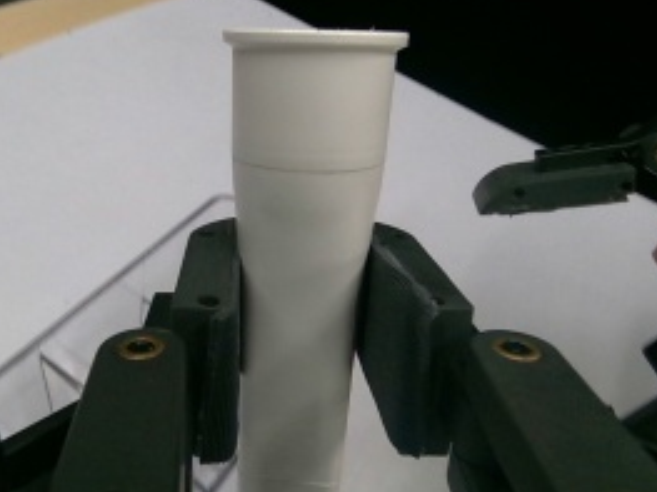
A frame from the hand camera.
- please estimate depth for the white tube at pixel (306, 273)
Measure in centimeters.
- Approximately 9.3 cm.
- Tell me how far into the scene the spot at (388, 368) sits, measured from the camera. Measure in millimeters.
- Approximately 93 mm.
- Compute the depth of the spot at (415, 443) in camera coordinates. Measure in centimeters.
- Approximately 8.6 cm.
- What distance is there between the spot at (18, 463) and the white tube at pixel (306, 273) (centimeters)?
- Approximately 5.1 cm.
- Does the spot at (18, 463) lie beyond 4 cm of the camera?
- Yep.
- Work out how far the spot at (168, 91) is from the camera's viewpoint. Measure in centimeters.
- Approximately 39.7 cm.
